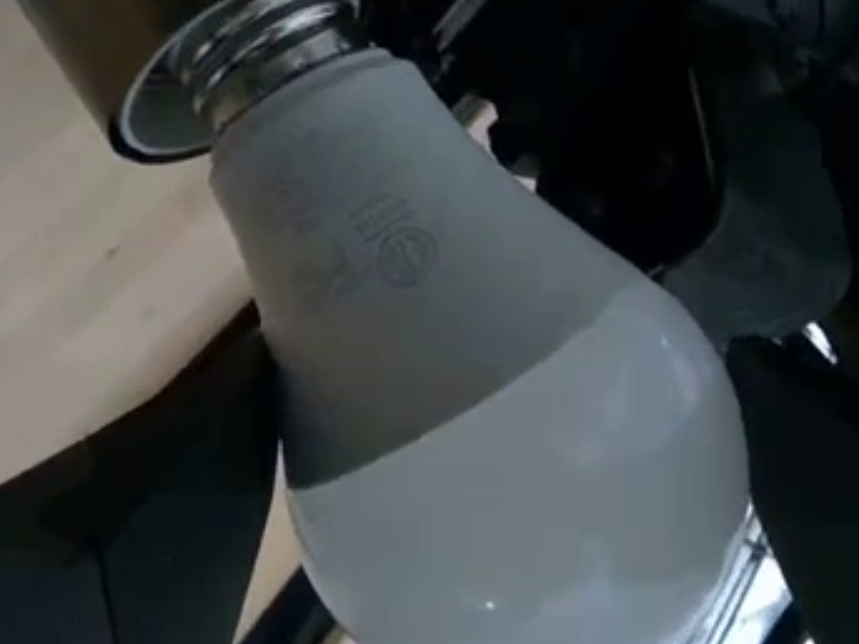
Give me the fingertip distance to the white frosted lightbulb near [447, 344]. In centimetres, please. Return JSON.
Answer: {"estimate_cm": 2.5}
